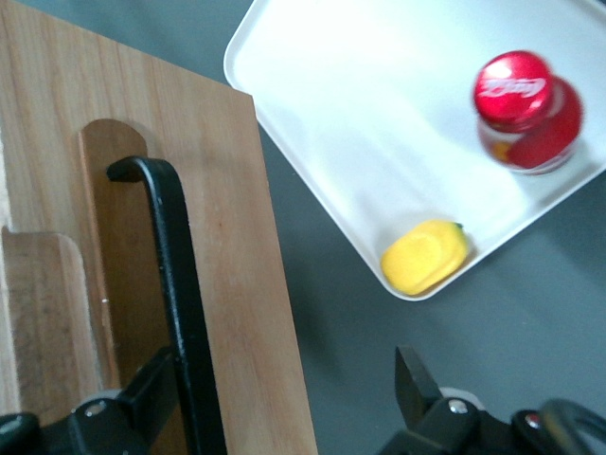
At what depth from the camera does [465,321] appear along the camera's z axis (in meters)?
0.331

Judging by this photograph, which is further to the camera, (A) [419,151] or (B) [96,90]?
(A) [419,151]

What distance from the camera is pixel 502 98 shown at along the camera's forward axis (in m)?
0.211

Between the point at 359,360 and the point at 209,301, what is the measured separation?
259 millimetres

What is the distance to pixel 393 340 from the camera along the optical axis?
1.218ft

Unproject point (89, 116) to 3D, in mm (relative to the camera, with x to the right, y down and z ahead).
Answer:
(-96, -49, 160)

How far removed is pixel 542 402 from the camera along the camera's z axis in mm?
303

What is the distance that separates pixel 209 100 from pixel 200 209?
0.070 m

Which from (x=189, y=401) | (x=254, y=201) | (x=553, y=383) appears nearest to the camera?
(x=189, y=401)

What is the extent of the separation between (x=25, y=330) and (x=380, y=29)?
0.375 m

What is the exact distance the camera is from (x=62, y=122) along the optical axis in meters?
0.150

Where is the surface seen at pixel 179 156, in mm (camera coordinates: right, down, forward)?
(-67, -37, 191)

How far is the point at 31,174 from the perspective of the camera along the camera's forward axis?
137 mm

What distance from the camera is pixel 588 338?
11.11 inches

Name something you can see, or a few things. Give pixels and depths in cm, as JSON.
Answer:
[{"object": "handle", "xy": [175, 275], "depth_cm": 13.2}]

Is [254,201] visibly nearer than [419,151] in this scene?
Yes

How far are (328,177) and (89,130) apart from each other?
0.898 ft

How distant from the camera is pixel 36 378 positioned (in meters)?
0.124
